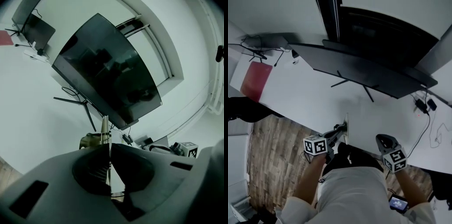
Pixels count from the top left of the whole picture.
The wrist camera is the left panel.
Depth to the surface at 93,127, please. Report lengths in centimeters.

Maybe 44.1 cm.

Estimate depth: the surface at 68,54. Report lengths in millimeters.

The depth is 228 mm.

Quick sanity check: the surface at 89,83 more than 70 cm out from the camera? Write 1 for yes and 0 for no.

0

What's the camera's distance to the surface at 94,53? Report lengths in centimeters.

I'd estimate 23.6 cm.

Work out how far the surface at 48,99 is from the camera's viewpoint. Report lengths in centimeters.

Approximately 26.1 cm.

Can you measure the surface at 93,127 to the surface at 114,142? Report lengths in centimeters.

They're about 24.7 cm apart.

